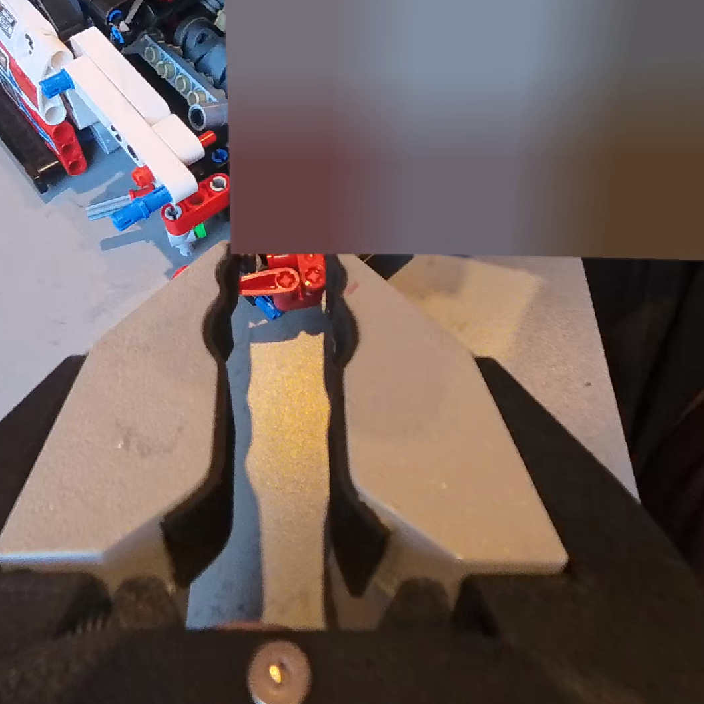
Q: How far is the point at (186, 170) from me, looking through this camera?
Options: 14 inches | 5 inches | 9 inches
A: 5 inches
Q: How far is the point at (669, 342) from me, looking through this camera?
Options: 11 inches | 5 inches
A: 11 inches
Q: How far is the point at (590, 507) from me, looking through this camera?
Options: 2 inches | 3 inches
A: 3 inches
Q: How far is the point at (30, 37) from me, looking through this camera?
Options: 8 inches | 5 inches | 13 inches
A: 5 inches
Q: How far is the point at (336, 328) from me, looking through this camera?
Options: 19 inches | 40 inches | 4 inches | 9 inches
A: 4 inches
